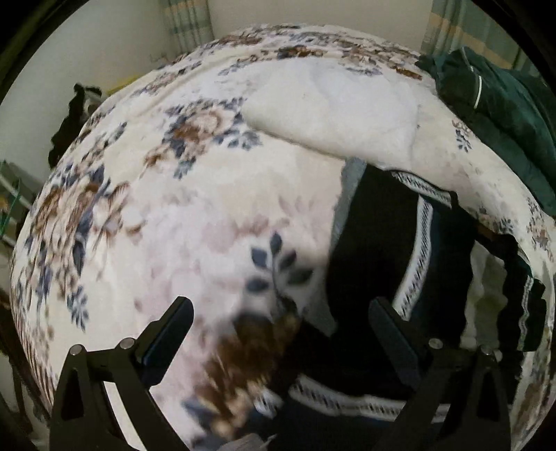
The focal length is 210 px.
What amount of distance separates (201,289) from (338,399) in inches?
6.25

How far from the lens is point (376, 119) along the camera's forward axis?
0.238 meters

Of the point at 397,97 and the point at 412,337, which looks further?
the point at 397,97

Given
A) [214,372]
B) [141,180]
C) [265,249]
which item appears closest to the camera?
[214,372]

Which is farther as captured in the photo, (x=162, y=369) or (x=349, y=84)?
(x=349, y=84)

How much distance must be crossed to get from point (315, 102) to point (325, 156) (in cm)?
8.5

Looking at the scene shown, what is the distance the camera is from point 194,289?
0.186 meters

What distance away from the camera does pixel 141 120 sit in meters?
0.316

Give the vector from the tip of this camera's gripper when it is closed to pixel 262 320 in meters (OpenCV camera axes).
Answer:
(-0.014, 0.041, 0.046)

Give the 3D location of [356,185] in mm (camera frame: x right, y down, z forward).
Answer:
(78, -49, 201)

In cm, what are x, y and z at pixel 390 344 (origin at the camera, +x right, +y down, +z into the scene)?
(5.2, 5.2, 7.9)

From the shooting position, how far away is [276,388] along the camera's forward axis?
14.6 centimetres

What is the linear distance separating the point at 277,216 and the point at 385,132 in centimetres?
18.1

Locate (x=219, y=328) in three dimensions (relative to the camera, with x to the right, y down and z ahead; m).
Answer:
(-0.053, 0.084, 0.172)

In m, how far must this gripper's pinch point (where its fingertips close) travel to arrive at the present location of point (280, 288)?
0.060

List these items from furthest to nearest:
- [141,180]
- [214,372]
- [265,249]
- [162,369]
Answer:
[141,180]
[265,249]
[214,372]
[162,369]

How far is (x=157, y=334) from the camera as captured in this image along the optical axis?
72 mm

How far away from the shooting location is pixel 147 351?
0.200ft

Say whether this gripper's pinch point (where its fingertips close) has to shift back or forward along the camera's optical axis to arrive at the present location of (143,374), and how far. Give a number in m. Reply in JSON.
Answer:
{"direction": "back", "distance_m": 0.078}

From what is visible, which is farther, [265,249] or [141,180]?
[141,180]

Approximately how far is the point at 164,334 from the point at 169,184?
213 mm

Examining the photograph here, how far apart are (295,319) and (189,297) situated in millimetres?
100

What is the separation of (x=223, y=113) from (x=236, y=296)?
283mm

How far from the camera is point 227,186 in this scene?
235 millimetres

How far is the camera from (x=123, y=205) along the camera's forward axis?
0.225 metres

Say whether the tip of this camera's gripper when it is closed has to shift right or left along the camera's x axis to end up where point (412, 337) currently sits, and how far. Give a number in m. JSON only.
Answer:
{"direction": "right", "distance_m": 0.055}

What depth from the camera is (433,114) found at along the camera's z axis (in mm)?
316
